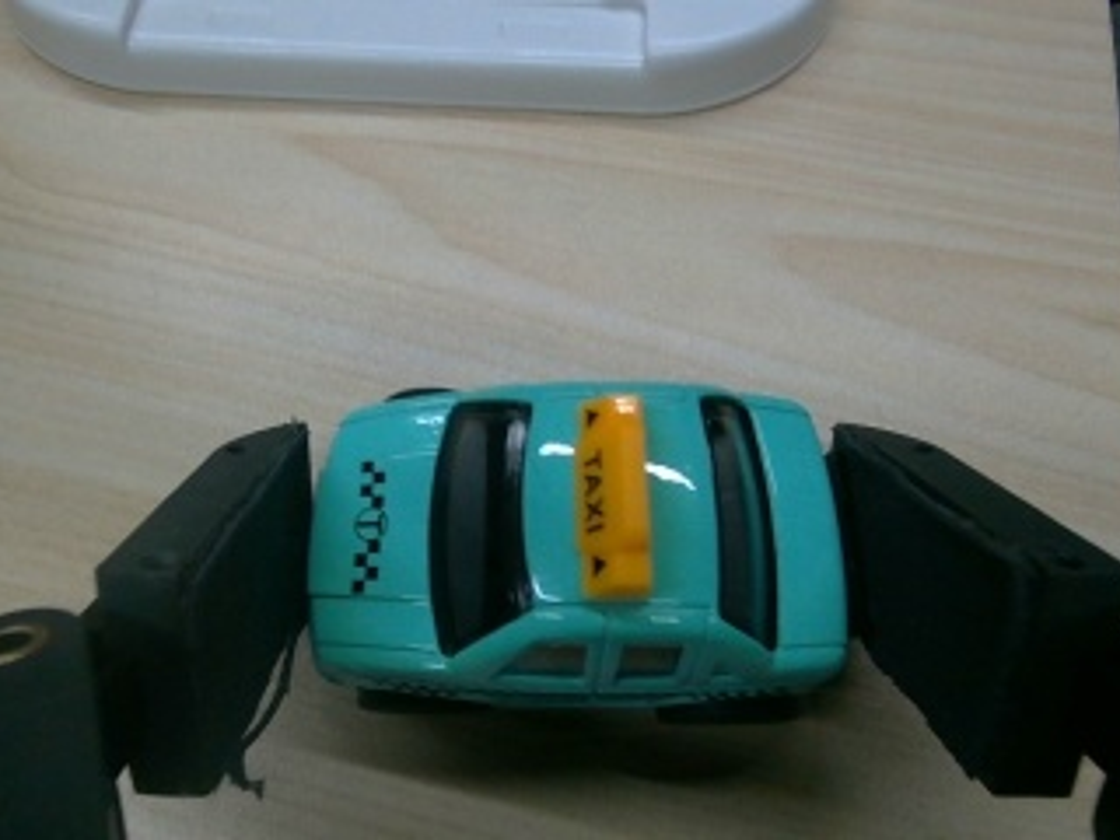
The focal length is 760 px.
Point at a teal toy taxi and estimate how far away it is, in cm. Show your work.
Location: (572, 551)
Edge pixels: (314, 536), (842, 557)
Apparent span = sqrt((842 - 314)**2 + (557 - 536)**2) = 528 px
Actual span ~ 5.5 cm
Distance from the camera = focal length * actual span / apparent span = 760 * 5.5 / 528 = 7.9 cm
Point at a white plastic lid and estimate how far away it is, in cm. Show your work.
Location: (635, 57)
Edge pixels: (47, 56), (803, 56)
Apparent span = 803 - 47 = 756 px
Actual span ~ 14.3 cm
Distance from the camera = focal length * actual span / apparent span = 760 * 14.3 / 756 = 14.4 cm
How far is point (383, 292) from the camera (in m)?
0.13
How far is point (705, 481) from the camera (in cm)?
7.7
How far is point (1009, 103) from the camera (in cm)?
13.9
